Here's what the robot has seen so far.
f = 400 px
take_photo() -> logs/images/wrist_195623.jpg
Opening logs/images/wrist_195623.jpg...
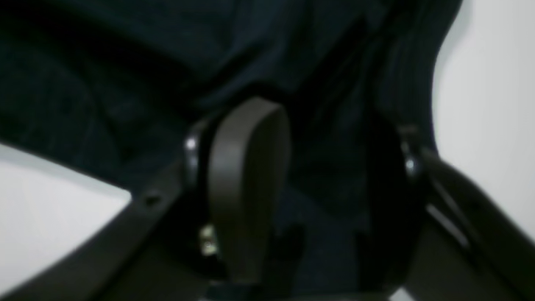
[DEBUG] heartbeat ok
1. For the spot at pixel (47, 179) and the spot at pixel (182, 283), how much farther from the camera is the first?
around 0.110 meters
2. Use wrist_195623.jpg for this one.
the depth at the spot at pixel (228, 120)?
around 0.095 meters
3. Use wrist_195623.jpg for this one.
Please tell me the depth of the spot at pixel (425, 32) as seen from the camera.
around 0.224 meters
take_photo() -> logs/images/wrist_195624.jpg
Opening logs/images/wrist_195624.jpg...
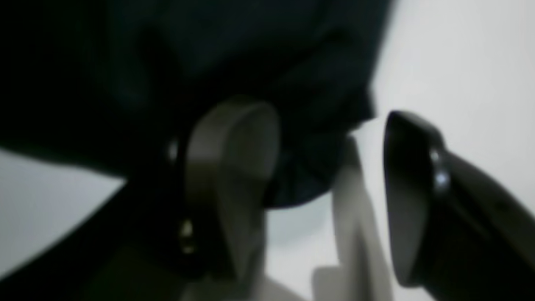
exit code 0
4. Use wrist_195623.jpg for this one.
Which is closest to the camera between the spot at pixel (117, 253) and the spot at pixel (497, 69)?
the spot at pixel (117, 253)
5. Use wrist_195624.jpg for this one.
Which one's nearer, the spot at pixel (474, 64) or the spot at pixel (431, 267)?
the spot at pixel (431, 267)
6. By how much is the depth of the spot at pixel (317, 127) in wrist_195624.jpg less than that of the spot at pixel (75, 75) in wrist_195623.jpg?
0.069 meters
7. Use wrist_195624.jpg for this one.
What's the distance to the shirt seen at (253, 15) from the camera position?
around 0.127 meters
